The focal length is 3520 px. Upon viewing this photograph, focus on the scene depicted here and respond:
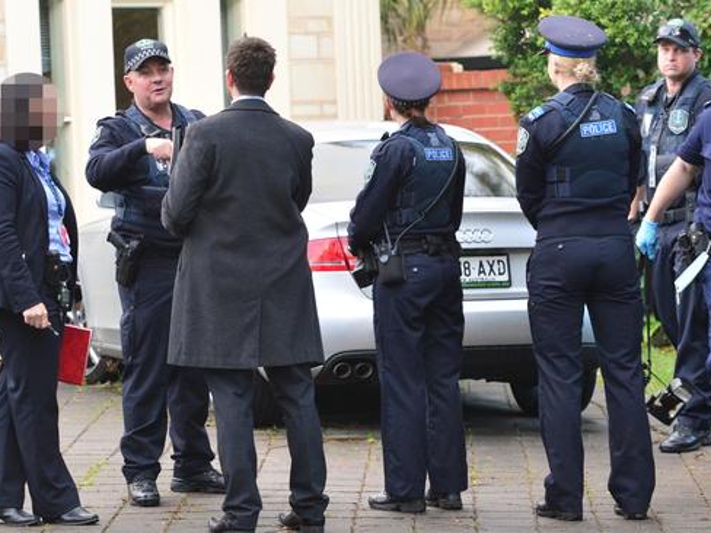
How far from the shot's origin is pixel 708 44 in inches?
946

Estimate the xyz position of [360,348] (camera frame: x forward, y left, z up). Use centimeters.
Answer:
(1727, -3, -40)

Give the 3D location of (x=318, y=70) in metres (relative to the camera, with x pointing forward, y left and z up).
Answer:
(27.07, 0.29, 1.51)

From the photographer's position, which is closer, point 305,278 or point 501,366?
point 305,278

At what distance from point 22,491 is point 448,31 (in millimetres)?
38653

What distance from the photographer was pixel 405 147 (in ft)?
47.6

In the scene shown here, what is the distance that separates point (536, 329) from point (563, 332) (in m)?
0.19

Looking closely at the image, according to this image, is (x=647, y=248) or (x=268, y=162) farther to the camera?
(x=647, y=248)

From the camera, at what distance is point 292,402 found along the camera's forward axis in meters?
13.6

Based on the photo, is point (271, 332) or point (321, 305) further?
point (321, 305)

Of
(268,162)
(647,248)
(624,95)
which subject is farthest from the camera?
(624,95)

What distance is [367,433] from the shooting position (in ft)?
61.1

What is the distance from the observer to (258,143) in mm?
13199

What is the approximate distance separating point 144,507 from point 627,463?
2.08m

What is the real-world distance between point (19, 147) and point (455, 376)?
2191 millimetres

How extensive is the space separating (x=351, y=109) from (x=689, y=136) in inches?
473

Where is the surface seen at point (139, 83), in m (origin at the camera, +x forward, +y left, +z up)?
(15.00, 0.92, 0.78)

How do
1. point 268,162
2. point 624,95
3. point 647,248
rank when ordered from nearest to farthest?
point 268,162, point 647,248, point 624,95

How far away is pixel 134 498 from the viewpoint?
48.7ft

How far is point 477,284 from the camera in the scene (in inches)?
694

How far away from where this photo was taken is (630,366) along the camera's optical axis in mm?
14303

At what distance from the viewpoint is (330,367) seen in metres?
17.4

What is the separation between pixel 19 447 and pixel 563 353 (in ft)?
7.34
